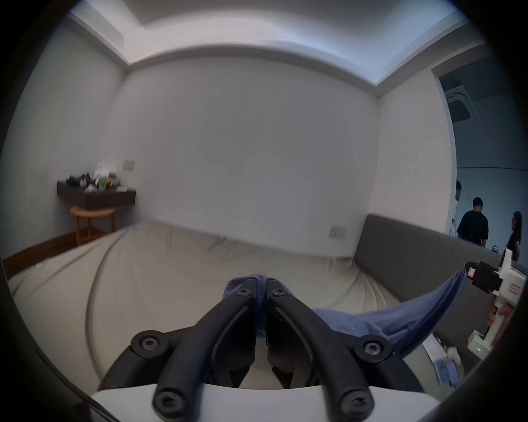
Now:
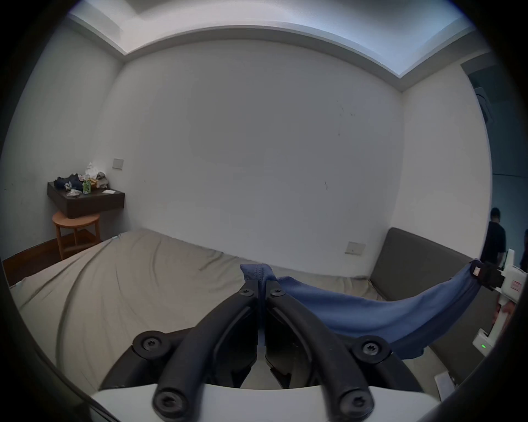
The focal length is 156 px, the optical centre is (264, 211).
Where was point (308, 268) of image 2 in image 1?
[298, 249]
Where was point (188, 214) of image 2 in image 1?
[196, 206]
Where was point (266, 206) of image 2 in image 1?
[260, 197]
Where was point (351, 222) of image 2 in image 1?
[332, 209]
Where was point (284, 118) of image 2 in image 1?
[274, 125]
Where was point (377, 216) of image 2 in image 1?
[355, 204]
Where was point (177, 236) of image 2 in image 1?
[186, 225]
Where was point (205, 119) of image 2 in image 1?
[209, 127]
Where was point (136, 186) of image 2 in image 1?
[148, 183]
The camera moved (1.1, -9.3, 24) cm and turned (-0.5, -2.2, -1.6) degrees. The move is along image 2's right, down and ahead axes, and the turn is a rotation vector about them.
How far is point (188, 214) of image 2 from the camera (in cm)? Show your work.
Same point in image 1: (196, 206)
Lens distortion: too large to triangulate
Depth by eye ~ 104.1 cm
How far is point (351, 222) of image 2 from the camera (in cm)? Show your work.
Same point in image 1: (332, 209)
Lens distortion: too large to triangulate
Depth by eye ~ 102.9 cm
